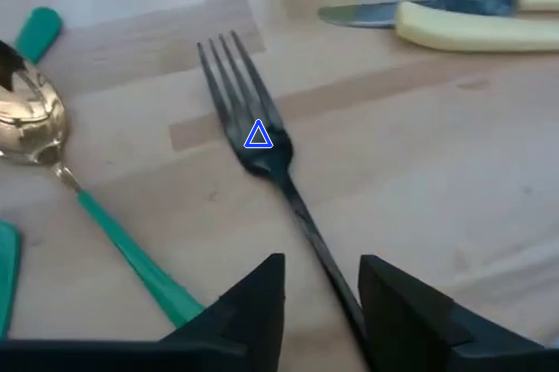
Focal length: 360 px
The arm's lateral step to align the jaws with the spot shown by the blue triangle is 2.0cm left.
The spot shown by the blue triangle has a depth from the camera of 16.8cm.
